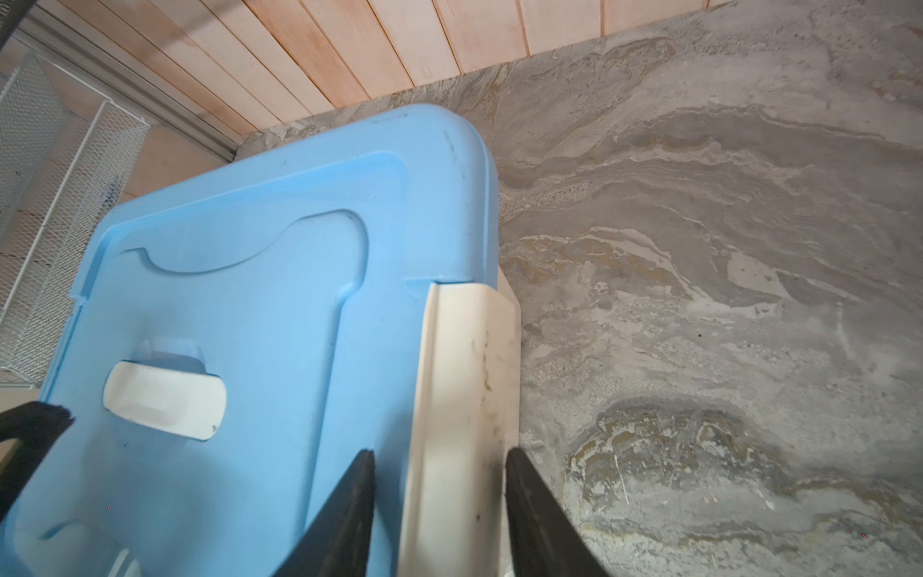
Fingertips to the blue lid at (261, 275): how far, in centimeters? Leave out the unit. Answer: 11.1
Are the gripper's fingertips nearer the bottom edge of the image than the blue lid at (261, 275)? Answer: yes
